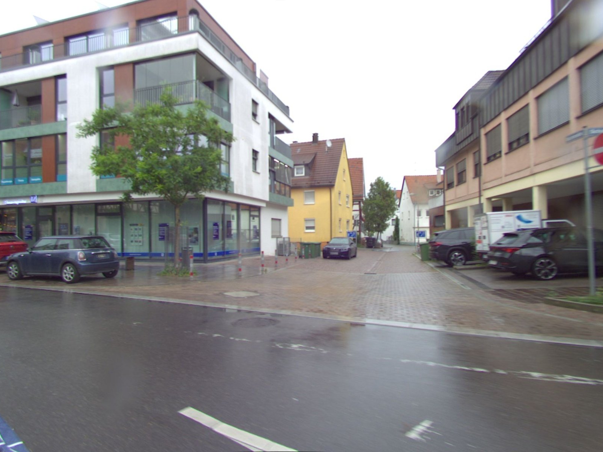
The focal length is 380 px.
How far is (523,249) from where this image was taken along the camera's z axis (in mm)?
10989

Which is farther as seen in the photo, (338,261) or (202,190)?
(338,261)

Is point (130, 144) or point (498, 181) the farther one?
point (498, 181)

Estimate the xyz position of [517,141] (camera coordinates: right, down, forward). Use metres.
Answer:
(9.54, -3.64, 17.15)

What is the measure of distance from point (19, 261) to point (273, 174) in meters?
16.4

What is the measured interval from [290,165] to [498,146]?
46.7 ft

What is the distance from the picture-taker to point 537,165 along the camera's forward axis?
15.0m

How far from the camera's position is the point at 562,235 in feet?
24.8

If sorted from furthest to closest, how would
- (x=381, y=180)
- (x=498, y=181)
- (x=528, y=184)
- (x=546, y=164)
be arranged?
(x=381, y=180), (x=498, y=181), (x=528, y=184), (x=546, y=164)

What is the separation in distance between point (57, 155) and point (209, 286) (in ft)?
43.3

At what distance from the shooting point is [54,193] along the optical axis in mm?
18087

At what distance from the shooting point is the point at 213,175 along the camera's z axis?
1388 centimetres

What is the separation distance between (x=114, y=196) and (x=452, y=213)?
26329mm

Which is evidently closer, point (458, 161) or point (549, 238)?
point (549, 238)

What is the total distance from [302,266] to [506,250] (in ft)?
33.8

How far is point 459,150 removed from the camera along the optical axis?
86.6 feet

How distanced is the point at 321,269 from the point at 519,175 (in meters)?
9.46

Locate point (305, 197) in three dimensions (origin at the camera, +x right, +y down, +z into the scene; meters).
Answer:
(0.37, -2.81, 37.98)

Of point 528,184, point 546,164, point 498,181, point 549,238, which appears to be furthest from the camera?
point 498,181

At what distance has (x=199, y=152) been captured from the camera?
43.4ft

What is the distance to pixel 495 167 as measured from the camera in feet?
63.6

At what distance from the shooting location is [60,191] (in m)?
18.0

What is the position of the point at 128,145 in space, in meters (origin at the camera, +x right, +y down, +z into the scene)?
(-6.80, -3.07, 14.39)
